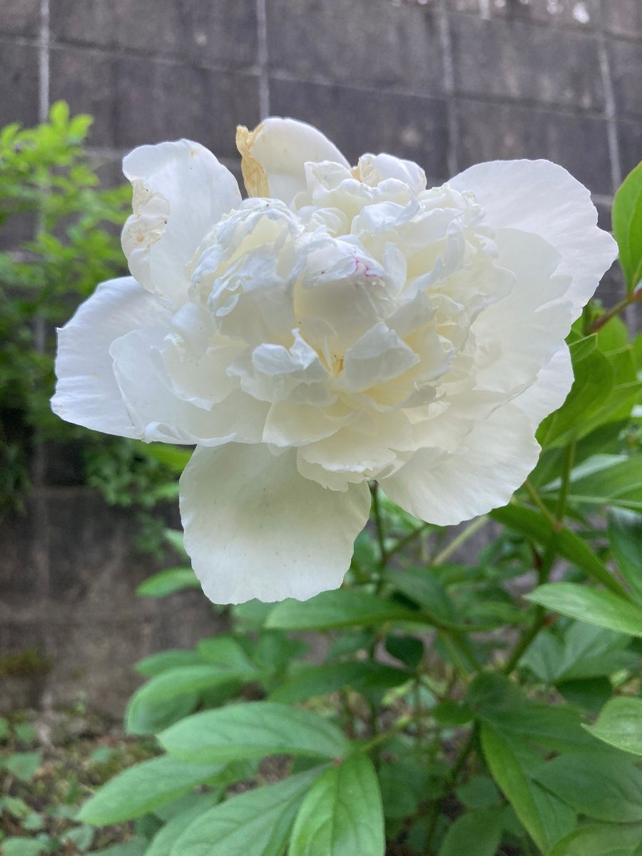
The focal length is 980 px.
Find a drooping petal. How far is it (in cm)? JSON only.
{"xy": [265, 526], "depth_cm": 25.4}
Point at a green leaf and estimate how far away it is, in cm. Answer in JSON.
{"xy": [252, 733], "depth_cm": 34.4}
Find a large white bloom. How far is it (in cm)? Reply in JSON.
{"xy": [330, 341], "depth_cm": 24.8}
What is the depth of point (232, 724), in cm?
34.8
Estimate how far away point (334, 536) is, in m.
0.25
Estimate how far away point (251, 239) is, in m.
0.25
